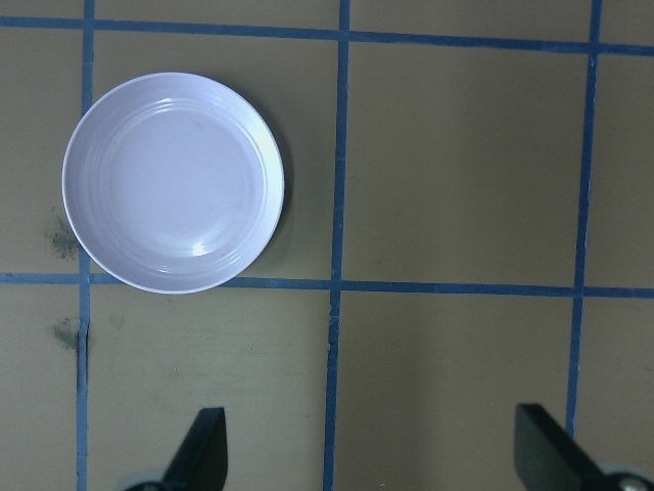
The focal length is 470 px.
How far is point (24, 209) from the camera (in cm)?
44.9
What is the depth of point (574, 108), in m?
0.46
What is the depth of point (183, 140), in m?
0.45
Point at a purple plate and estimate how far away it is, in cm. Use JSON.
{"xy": [172, 181], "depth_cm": 45.0}
